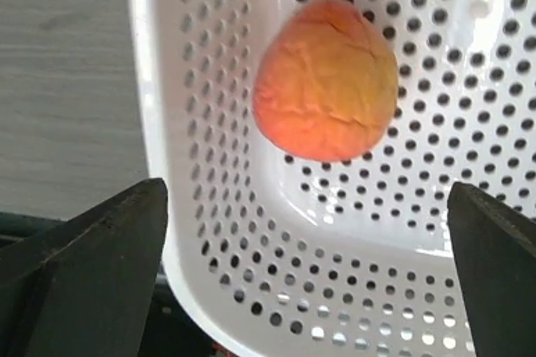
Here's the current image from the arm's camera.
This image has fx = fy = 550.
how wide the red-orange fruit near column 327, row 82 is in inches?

The red-orange fruit near column 327, row 82 is roughly 2.3 in across.

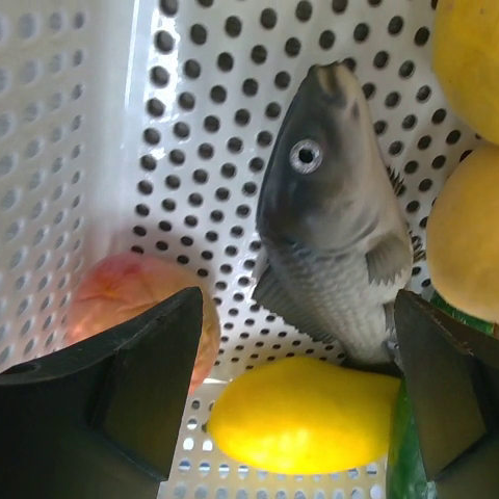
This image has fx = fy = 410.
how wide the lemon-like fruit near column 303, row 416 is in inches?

The lemon-like fruit near column 303, row 416 is roughly 2.5 in across.

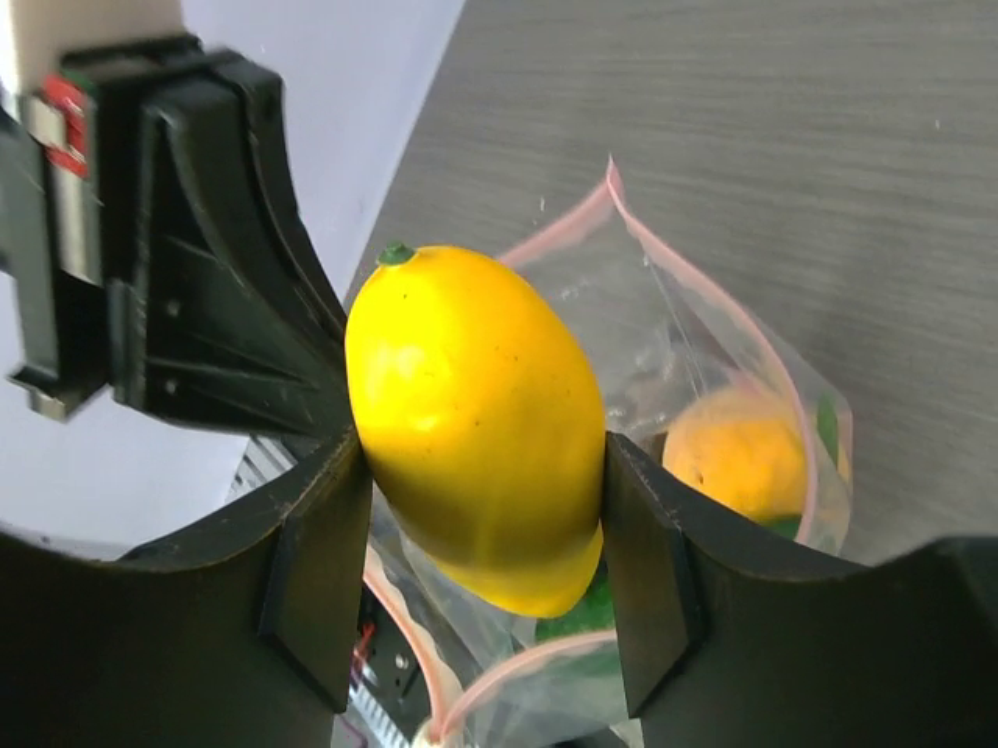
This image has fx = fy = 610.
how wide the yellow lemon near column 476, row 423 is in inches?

The yellow lemon near column 476, row 423 is roughly 2.0 in across.

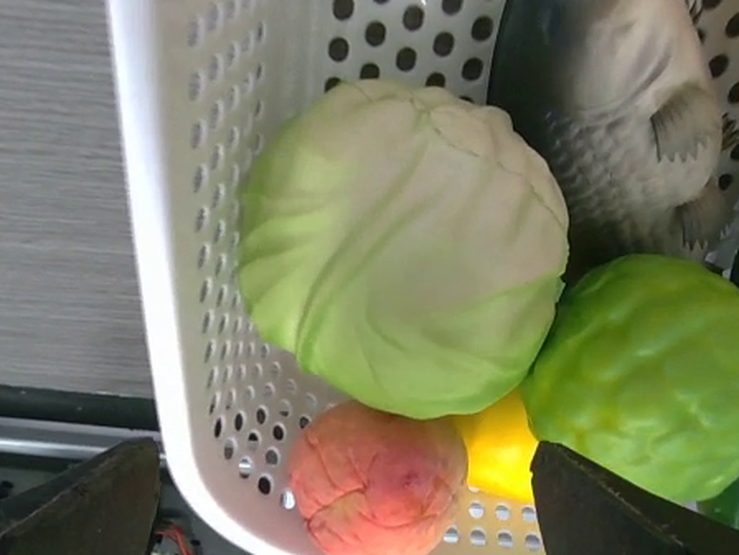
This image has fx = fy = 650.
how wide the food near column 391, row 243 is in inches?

The food near column 391, row 243 is roughly 3.6 in across.

